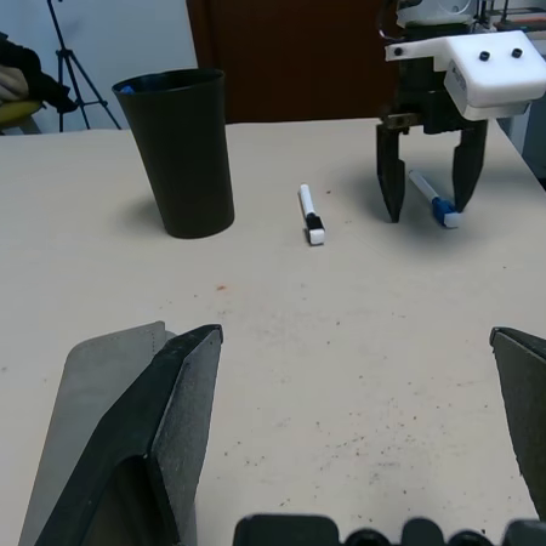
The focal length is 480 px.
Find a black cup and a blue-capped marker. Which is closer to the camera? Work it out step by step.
Black cup: at (174, 108), depth ≈ 31.5 cm
Blue-capped marker: at (444, 211), depth ≈ 36.1 cm
Comparison: 31.5 < 36.1
Closer: black cup
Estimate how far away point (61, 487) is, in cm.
17.0
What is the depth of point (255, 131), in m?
0.621
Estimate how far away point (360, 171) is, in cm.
47.1
